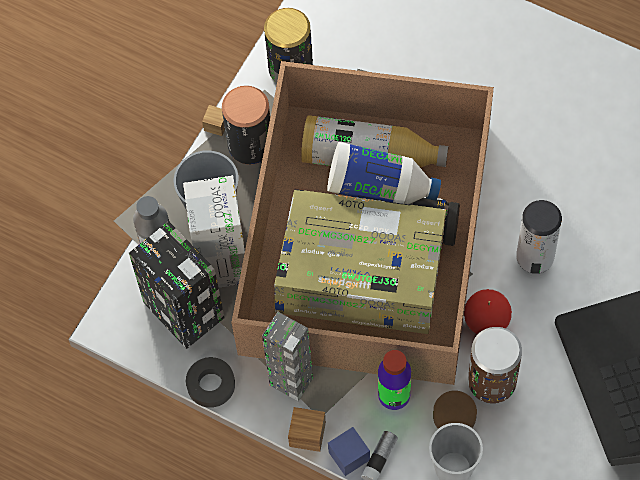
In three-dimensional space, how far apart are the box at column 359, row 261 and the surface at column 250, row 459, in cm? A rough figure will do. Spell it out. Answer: seventy-seven centimetres
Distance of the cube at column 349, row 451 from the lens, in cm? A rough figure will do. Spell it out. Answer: two hundred fifty centimetres
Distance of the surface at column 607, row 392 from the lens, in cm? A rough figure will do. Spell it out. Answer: two hundred fifty-five centimetres
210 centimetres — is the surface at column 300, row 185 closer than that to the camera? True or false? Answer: false
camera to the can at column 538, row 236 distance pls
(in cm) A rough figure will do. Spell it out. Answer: two hundred fifty-two centimetres
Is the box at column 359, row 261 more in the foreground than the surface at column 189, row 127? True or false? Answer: true
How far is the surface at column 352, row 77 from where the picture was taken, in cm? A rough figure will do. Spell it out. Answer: two hundred sixty-five centimetres
